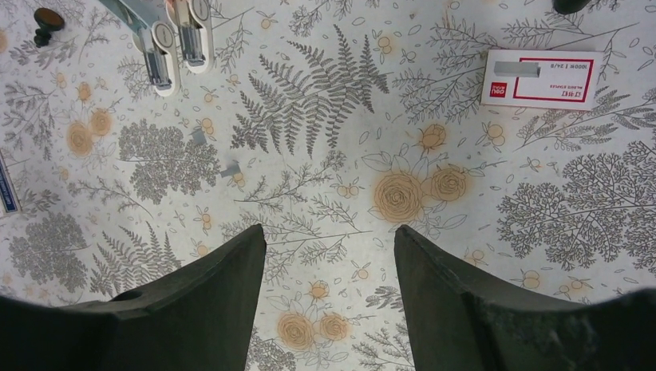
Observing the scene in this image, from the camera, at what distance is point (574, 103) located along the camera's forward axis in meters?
0.22

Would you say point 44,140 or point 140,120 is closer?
point 140,120

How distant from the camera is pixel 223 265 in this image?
0.10 metres

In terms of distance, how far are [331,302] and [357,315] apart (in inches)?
1.07

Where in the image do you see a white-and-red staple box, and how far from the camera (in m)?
(540,79), 0.228 m

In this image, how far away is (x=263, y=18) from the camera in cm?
30.2

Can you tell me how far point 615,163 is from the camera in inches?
9.25

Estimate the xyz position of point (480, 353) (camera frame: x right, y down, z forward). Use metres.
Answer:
(0.028, 0.031, 0.062)

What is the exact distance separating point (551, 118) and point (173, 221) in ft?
1.18

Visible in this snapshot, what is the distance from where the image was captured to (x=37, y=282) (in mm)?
465

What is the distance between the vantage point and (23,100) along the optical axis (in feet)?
1.37

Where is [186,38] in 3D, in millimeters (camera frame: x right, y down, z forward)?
(-126, -131, 308)

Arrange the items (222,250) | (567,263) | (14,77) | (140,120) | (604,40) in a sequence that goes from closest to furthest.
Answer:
(222,250), (604,40), (567,263), (140,120), (14,77)

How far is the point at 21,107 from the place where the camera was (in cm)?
41.9

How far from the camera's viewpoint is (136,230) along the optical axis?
1.280 feet

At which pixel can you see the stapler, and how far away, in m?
[162, 38], 0.319 m

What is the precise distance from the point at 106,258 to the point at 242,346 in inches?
15.26

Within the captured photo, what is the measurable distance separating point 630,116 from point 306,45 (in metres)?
0.24

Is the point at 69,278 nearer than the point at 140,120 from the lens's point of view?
No
